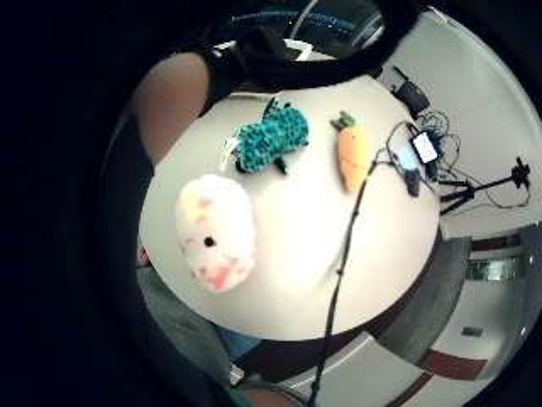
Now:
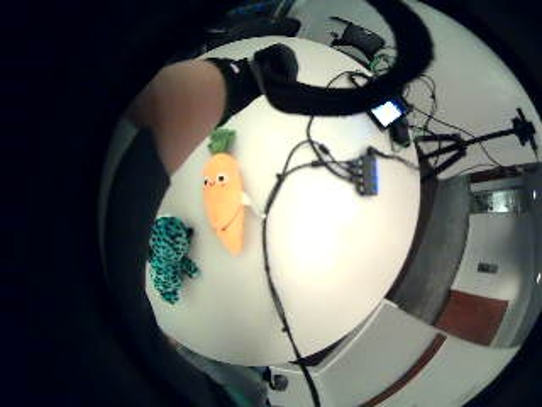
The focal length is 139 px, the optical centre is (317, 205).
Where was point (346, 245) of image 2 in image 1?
[399, 220]
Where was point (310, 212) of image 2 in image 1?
[384, 188]
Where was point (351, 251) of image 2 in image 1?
[401, 227]
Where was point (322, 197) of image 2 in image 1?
[390, 183]
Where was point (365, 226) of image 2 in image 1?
[409, 214]
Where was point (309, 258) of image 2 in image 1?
[378, 217]
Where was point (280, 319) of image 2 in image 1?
[341, 269]
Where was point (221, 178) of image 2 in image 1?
[350, 134]
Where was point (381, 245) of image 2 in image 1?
[417, 234]
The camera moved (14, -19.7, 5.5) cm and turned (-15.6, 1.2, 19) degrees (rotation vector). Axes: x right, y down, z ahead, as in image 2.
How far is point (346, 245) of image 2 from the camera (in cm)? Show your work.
Same point in image 1: (399, 220)
Lens distortion: too large to triangulate
Depth by eye: about 26.5 cm
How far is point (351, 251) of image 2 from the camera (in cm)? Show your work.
Same point in image 1: (401, 227)
Lens distortion: too large to triangulate
Depth by eye: about 26.7 cm
